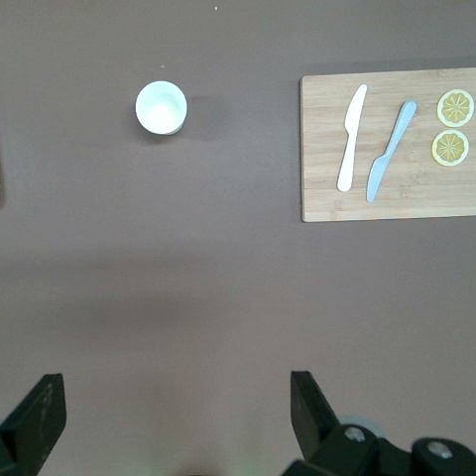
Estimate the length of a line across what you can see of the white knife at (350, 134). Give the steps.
Actual span ≈ 16.5 cm
Endpoints: (342, 190), (358, 88)
Span in pixels = √((358 − 342)² + (190 − 88)²) = 103 px
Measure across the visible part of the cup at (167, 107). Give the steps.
Actual span ≈ 7.6 cm
Endpoints: (136, 107), (186, 107)
Span in pixels = 186 − 136 = 50 px
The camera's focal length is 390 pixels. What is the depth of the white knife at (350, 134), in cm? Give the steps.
Distance = focal length × actual span / span in pixels = 390 × 16.5 / 103 = 62.5 cm
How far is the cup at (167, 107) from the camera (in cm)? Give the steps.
Distance = focal length × actual span / span in pixels = 390 × 7.6 / 50 = 59.3 cm
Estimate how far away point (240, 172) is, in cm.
65.0
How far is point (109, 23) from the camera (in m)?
0.63
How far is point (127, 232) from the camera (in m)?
0.67
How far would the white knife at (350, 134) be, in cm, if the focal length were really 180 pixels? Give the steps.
Distance = focal length × actual span / span in pixels = 180 × 16.5 / 103 = 28.8 cm
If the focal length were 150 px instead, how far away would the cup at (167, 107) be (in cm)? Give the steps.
Distance = focal length × actual span / span in pixels = 150 × 7.6 / 50 = 22.8 cm
